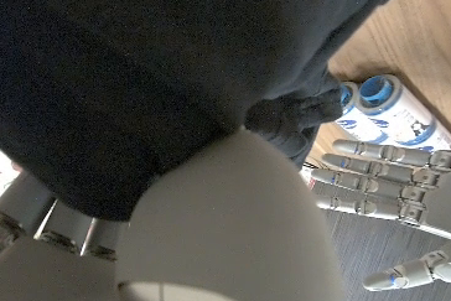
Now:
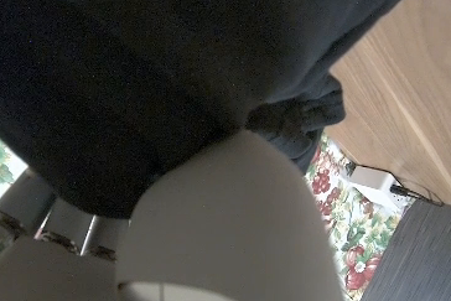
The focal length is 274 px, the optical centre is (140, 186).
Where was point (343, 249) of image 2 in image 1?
hidden
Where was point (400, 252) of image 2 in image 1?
[332, 221]
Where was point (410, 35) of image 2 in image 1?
hidden
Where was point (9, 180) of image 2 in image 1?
out of view
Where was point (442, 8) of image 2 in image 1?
hidden
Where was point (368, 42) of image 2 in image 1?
hidden
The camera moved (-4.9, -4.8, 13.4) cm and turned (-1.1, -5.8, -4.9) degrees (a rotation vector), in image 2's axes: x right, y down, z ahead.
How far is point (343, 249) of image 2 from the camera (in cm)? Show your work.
Match in image 1: hidden, so can't triangulate
Estimated depth: about 78.0 cm
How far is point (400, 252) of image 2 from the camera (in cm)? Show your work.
Match in image 1: (332, 221)
Lens distortion: small, but non-square pixels can throw off triangulation
Estimated depth: about 157.7 cm
